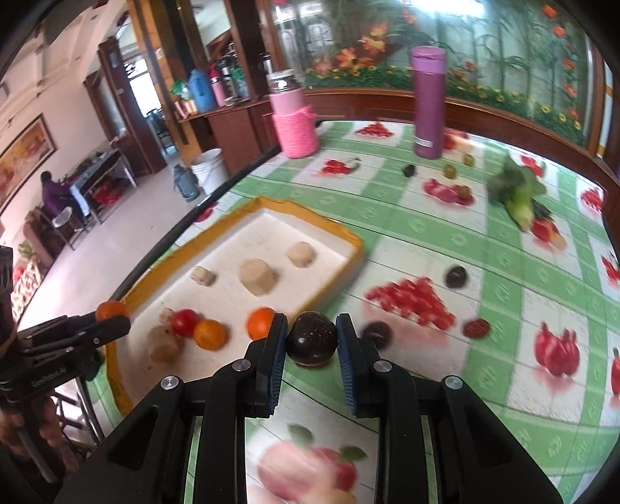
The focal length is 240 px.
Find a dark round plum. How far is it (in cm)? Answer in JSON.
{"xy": [313, 336], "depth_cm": 10.2}
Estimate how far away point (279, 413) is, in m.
0.170
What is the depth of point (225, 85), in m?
1.279
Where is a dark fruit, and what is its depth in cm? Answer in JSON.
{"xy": [378, 331], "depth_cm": 18.7}
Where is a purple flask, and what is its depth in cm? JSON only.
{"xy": [429, 90], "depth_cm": 28.8}
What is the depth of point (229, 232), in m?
0.324
